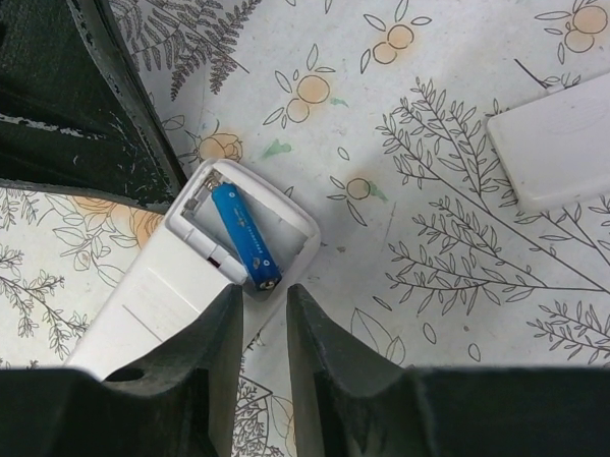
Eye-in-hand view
The distance between the camera and the loose white battery cover seen at (589, 133) comes out to 5.8 in.
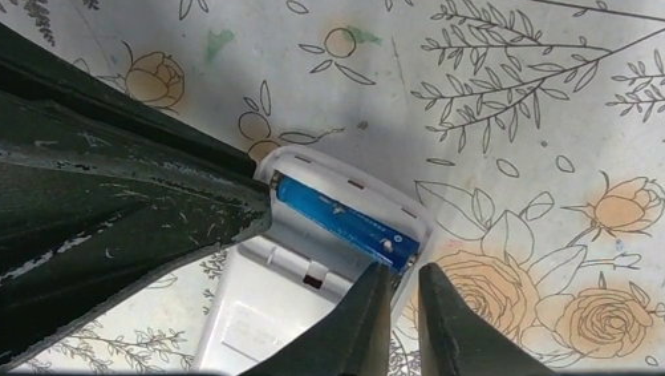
The distance between the camera and the remote seen at (251, 326) comes out to 7.0 in.
